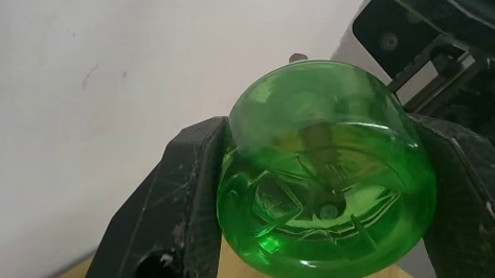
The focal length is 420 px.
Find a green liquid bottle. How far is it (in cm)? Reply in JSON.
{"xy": [324, 179], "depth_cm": 7.8}
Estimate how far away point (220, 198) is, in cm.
8.0
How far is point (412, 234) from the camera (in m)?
0.08
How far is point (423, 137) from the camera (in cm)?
8.5
